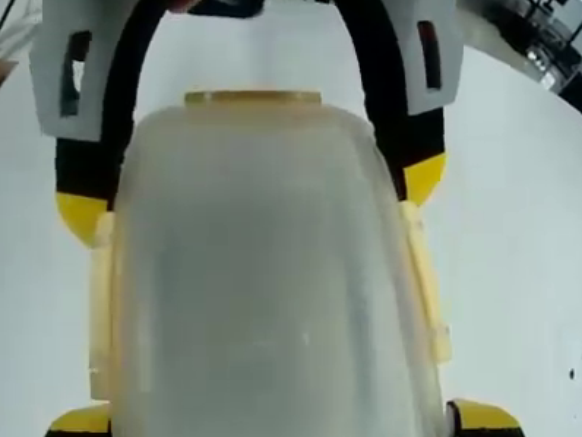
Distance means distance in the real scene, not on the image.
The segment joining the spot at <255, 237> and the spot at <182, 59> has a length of 21.2 cm.
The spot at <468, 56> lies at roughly 38.9 cm from the camera.
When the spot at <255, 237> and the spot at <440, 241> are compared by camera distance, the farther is the spot at <440, 241>.
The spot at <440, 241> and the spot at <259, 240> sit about 13.3 cm from each other.
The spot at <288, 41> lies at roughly 29.0 cm from the camera.
